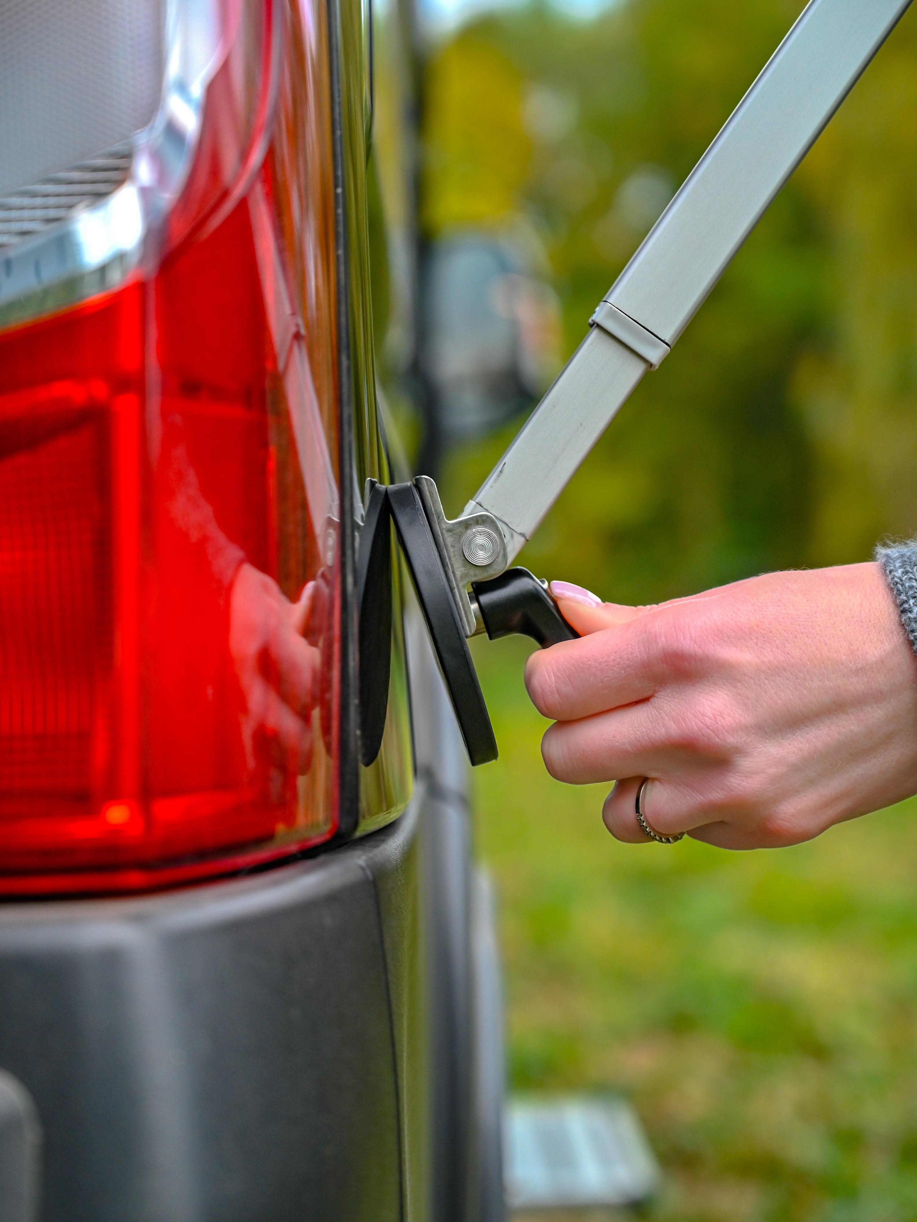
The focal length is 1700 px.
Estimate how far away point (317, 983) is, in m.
0.51
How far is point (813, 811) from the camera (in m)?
0.60
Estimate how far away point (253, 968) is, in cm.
49.3
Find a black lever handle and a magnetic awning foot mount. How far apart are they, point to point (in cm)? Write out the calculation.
Black lever handle: pixel (521, 609), depth ≈ 60.2 cm
Magnetic awning foot mount: pixel (449, 600), depth ≈ 57.4 cm
Offset in the image plane ≈ 2.6 cm
Depth offset = 60.2 - 57.4 = 2.8 cm
Distance = √(offset in the image plane² + depth offset²) = √(2.6² + 2.8²) = 3.8 cm
